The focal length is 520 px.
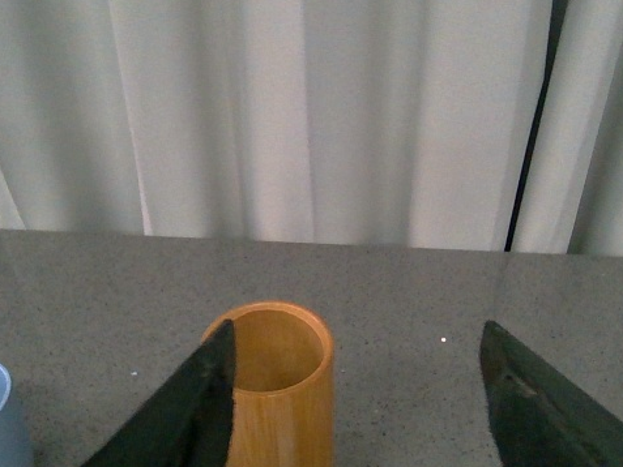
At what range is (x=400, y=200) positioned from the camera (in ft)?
2.067

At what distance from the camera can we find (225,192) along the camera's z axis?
25.90 inches

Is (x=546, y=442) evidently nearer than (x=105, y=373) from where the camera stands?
Yes

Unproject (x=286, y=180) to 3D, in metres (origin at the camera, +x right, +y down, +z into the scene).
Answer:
(-0.029, -0.062, 0.609)

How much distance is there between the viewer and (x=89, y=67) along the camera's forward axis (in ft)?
1.920

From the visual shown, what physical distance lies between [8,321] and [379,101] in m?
0.451

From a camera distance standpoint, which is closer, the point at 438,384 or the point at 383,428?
the point at 383,428

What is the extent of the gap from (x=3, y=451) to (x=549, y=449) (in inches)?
13.00

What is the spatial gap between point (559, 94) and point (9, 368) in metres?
0.596

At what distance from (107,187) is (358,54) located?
1.205 ft

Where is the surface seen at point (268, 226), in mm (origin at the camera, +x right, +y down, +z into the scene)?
(-54, -9, 653)

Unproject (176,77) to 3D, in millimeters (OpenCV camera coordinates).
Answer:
(-144, -168, 551)

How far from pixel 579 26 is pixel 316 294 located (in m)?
0.372

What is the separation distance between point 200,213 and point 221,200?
0.101 ft

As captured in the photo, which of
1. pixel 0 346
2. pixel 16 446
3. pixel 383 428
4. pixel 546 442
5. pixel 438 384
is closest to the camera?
pixel 546 442

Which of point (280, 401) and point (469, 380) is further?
point (469, 380)

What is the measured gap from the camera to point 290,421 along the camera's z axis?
293 millimetres

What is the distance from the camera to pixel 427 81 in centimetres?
52.9

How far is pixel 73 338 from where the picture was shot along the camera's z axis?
1.652ft

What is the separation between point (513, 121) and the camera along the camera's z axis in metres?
0.540

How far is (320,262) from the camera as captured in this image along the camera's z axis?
2.022 ft

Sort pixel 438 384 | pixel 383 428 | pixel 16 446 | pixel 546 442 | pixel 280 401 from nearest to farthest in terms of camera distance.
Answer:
pixel 546 442
pixel 280 401
pixel 16 446
pixel 383 428
pixel 438 384

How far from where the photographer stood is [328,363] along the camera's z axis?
0.301 m
